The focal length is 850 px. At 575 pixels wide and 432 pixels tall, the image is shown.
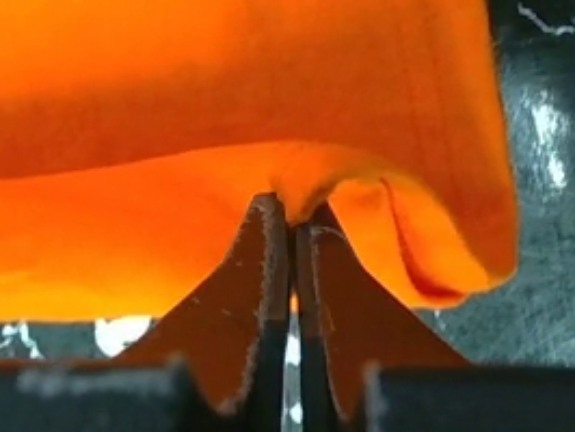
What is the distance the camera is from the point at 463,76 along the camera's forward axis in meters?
0.187

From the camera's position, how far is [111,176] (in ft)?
0.728

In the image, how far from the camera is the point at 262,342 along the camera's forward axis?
3.46 inches

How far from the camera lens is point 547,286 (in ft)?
0.727

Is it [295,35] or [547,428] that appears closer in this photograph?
[547,428]

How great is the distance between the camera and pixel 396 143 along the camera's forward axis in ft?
0.644

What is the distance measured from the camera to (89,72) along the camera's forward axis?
0.213m

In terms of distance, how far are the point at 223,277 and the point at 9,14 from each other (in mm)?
134

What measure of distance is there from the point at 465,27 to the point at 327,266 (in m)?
0.093

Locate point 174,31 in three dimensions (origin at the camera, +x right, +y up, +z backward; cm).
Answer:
(-2.8, 4.5, -20.5)

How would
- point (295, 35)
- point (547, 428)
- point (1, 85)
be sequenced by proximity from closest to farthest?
point (547, 428) < point (295, 35) < point (1, 85)

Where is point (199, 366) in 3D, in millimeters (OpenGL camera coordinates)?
(-8, -14, -81)

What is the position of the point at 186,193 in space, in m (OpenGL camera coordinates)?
(-0.025, 0.006, -0.216)

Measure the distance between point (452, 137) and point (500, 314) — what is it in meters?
0.061

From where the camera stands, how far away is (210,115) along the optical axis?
211 millimetres

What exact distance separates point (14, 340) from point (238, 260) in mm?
178

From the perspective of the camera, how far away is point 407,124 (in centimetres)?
19.5

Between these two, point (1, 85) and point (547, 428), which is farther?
point (1, 85)

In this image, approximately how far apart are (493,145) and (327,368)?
122 millimetres

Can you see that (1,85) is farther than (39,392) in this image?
Yes

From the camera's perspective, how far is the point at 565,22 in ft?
0.603

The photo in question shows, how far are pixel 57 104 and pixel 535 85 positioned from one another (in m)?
0.120

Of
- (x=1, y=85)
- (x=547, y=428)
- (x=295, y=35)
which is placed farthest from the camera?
(x=1, y=85)
